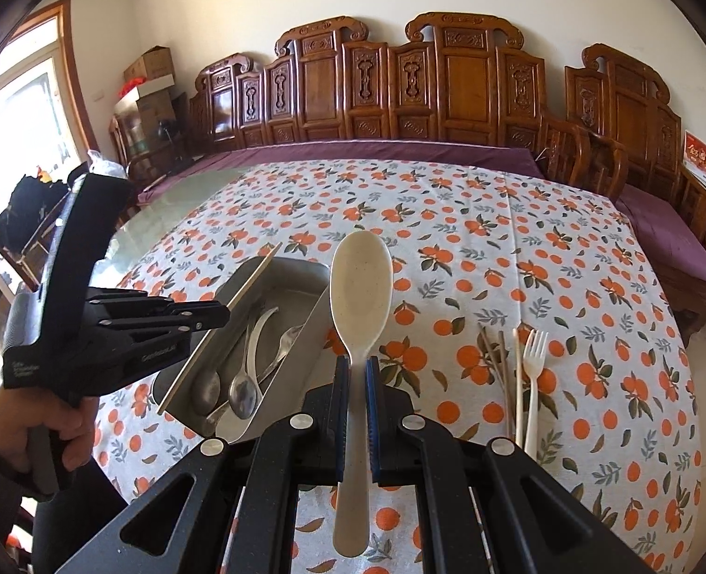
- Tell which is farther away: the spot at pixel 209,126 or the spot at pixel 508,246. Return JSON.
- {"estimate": "spot at pixel 209,126"}
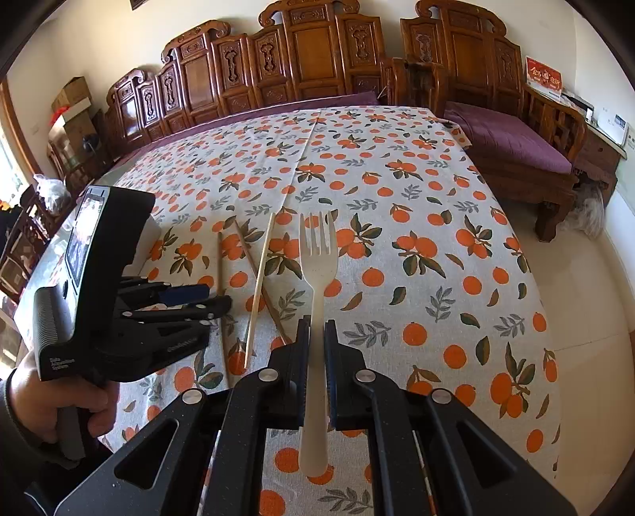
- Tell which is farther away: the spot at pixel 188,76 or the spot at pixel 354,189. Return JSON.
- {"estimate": "spot at pixel 188,76"}
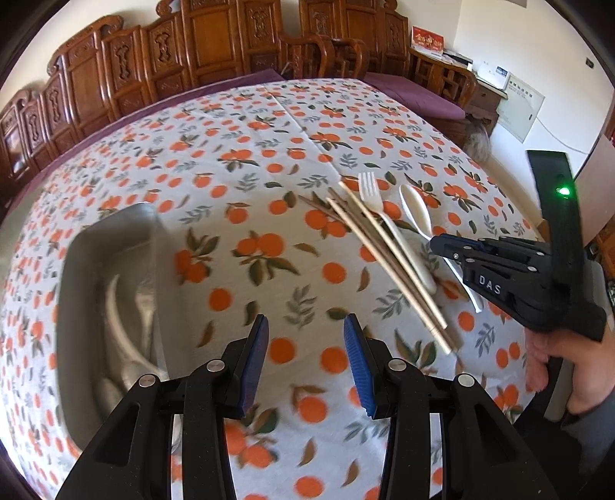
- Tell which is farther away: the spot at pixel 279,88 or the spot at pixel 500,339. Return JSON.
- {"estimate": "spot at pixel 279,88"}
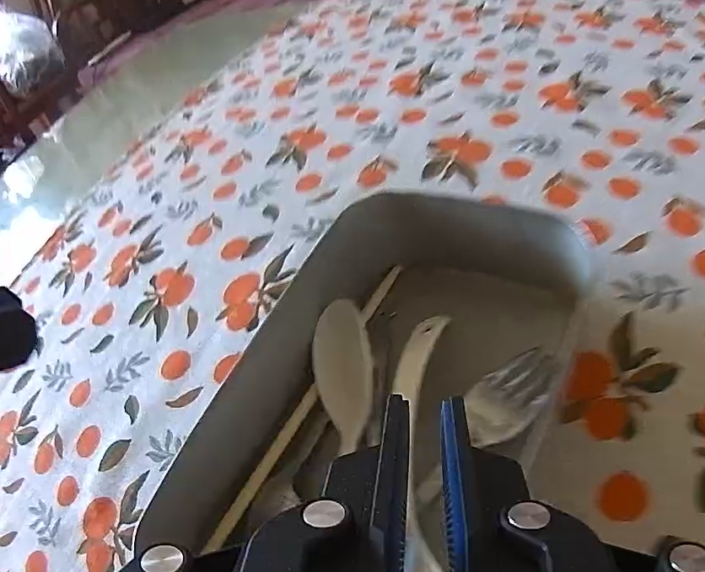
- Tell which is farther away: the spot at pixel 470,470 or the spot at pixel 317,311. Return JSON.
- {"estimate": "spot at pixel 317,311"}
